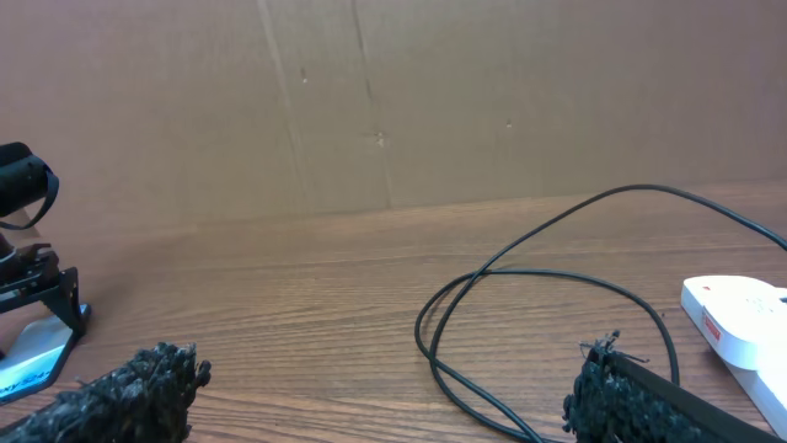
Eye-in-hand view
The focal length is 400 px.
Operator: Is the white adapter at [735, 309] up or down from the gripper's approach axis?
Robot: Down.
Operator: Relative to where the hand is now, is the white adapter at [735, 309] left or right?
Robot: Right.
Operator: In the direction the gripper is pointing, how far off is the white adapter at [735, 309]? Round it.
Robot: 15 centimeters.
